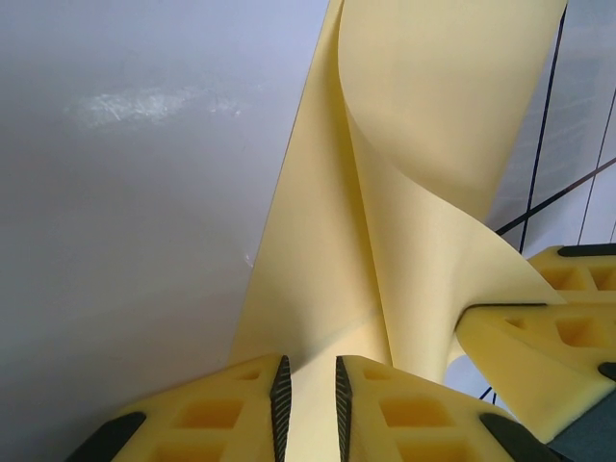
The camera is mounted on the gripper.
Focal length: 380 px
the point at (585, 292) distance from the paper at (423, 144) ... 6.5 centimeters.
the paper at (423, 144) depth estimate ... 10.6 centimeters.
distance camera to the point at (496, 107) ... 12.9 centimeters.
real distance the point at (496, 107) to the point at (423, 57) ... 4.8 centimeters.
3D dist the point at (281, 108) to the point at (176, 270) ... 3.6 centimeters.
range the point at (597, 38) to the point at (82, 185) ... 22.0 centimeters.
